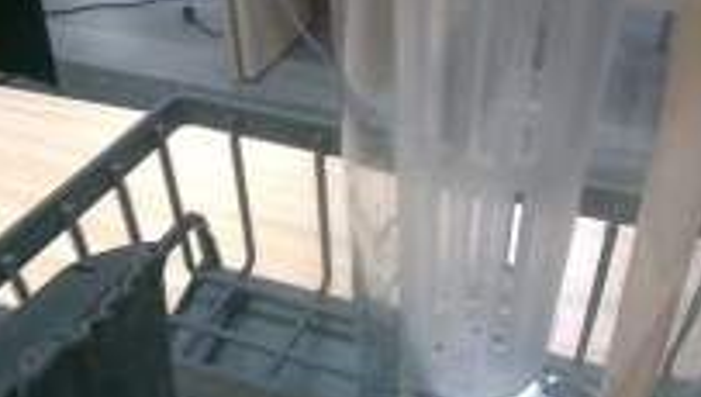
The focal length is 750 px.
What's farther from the viewpoint: the spot at 288,319 or the spot at 309,12? Tell me briefly.
Probably the spot at 309,12.
Quick one: depth of the spot at 105,298? Tell me briefly.
Depth: 81 millimeters.
What's the camera depth reading for the spot at 67,253? Tell me briefly.
325 millimeters.
How far is the spot at 129,67 from where the picture was taken? Tell me briefly.
Roughly 1940 millimeters.
How far away from the viewer does the spot at 419,360 sit? Tell me briefly.
Depth: 122 millimeters.
